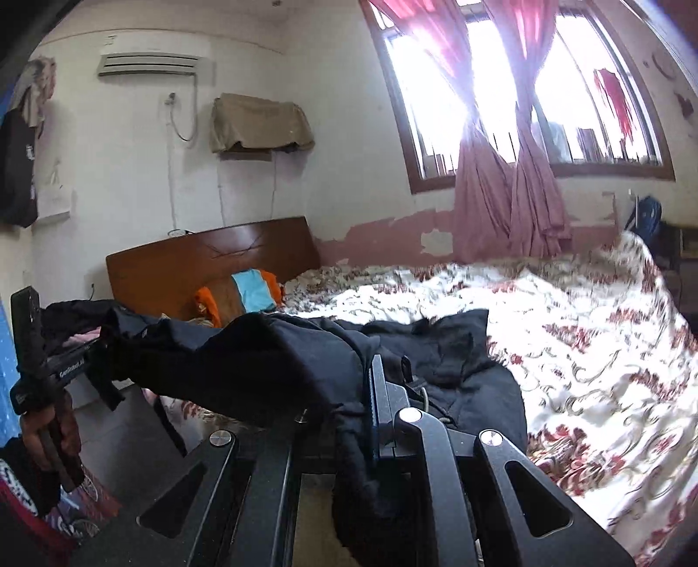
[request] The floral bedspread @ (542, 356) is how far from the camera?
[reply] 1.3 feet
[request] How far away from the viewer does the spot at (473, 265) sit?
[reply] 4.2 feet
[request] Less than 0.18 feet between the lens and the spot at (326, 441)? (yes/no)
[reply] no
[request] distance from camera to the spot at (246, 266)?
[reply] 5.0 feet
[request] Could you estimate how far the spot at (291, 68) is from the camera?
[reply] 5.6 feet
[request] How much further from the camera does the spot at (318, 128) appear to be than the spot at (191, 273)?
[reply] 1.8 feet
[request] If you measured straight from the floral bedspread @ (542, 356) to the spot at (135, 234) with a ruler, what would you get?
[reply] 5.6 feet
[request] For this image, determine the depth of the spot at (135, 234).
[reply] 3.4 feet
